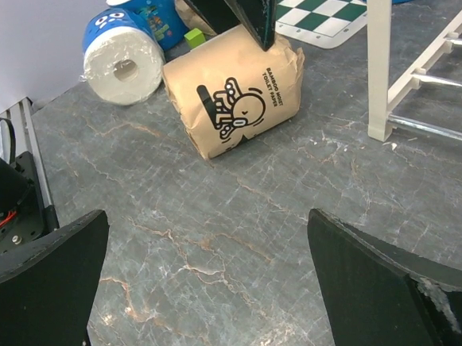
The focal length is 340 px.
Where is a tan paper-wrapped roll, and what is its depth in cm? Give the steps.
Location: (232, 81)
Opposite edges: (216, 37), (265, 130)
Apparent span = √((265 − 216)² + (130 − 37)²) = 105 px
Actual span ≈ 10.5 cm
Depth = focal length × actual span / apparent span = 340 × 10.5 / 105 = 34.0 cm
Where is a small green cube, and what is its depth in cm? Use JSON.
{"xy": [194, 36], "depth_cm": 54.2}
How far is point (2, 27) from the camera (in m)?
0.61
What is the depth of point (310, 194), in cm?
31.9
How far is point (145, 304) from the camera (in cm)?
31.1
